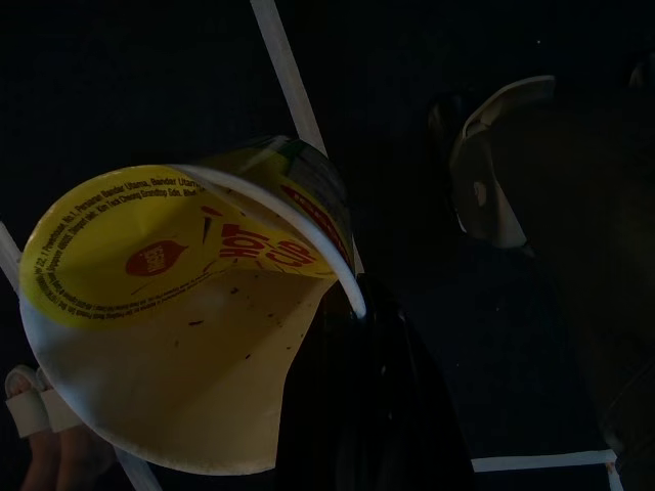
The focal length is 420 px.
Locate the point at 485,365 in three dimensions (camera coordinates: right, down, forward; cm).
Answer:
(25.2, 19.9, 68.1)

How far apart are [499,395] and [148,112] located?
717 mm

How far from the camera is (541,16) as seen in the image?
0.523 metres

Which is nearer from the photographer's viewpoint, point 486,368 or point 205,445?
point 205,445

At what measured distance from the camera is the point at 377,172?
594 millimetres

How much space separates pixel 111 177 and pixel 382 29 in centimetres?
53.8

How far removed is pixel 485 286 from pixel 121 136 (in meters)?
0.606

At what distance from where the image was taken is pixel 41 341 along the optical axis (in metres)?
0.097

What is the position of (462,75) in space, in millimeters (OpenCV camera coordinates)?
(171, -221, 544)

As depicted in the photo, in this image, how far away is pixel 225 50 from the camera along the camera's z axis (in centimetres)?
57.5

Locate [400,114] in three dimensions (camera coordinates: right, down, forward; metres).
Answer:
(0.095, -0.177, 0.568)

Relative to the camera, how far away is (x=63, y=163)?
2.216 feet

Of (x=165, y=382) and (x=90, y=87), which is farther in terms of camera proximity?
(x=90, y=87)

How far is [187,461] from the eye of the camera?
0.106m

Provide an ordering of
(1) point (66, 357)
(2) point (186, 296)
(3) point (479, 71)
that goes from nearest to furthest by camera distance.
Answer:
(1) point (66, 357)
(2) point (186, 296)
(3) point (479, 71)

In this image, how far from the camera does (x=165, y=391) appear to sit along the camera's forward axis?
0.393 feet

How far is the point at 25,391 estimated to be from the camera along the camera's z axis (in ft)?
2.694

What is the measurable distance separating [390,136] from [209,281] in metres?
0.471

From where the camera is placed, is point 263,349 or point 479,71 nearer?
point 263,349

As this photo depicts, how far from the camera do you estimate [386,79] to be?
558 mm

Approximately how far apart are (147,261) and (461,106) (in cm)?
51.8

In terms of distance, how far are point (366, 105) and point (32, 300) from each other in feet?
1.736

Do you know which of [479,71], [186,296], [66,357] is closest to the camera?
[66,357]
